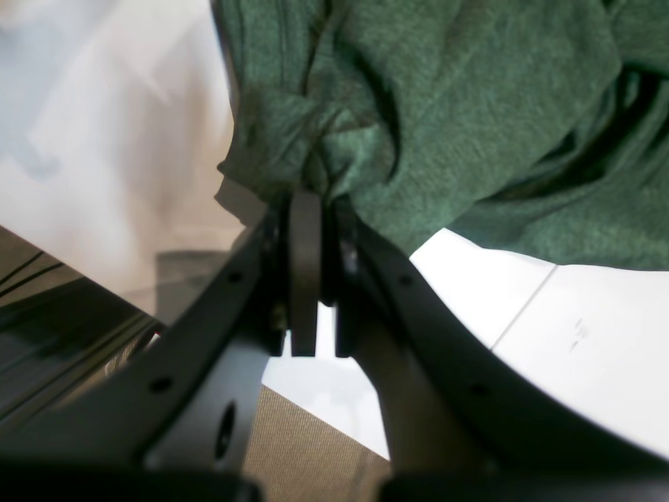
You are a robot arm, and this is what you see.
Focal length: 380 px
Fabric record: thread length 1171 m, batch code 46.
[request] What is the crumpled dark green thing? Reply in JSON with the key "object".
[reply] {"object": "cloth"}
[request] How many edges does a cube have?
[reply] A cube has 12 edges.
[request] Report the depth value at the spot at pixel (555, 370). In mm, please.
[reply] 217 mm
[request] what depth is the spot seen at (463, 104) at
In mm, please.
[reply] 156 mm
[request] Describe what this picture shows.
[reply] A dark gripper reaches over a white surface and holds a piece of crumpled green fabric, with a brown floor visible below.
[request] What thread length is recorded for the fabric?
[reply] 1171 m
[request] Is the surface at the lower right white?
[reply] Yes, the surface there is white.
[request] Check the photo: how much farther is the spot at pixel (642, 148) than the spot at pixel (404, 356)? In mm, please.
[reply] 112 mm
[request] Using depth, how far is the spot at pixel (17, 95) from the spot seen at (463, 104)? In mm, please.
[reply] 207 mm
